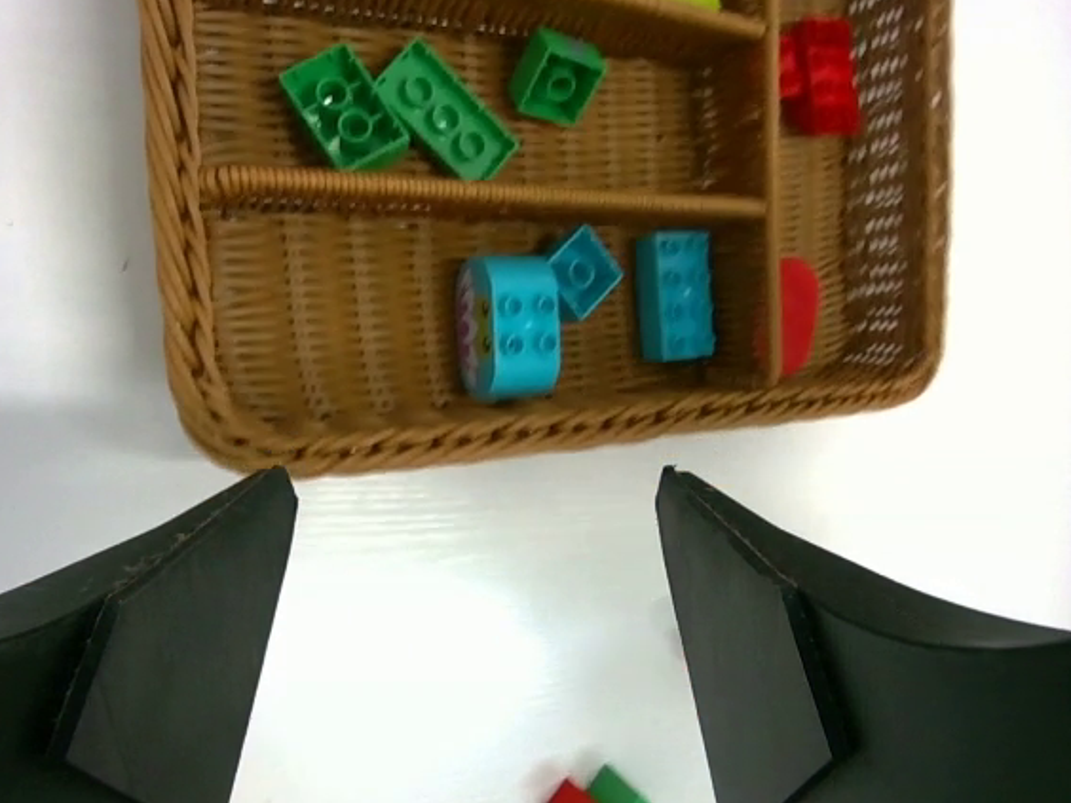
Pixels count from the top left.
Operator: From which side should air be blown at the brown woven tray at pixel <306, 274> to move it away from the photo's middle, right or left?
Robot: Right
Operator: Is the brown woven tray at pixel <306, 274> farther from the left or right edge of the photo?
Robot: Right
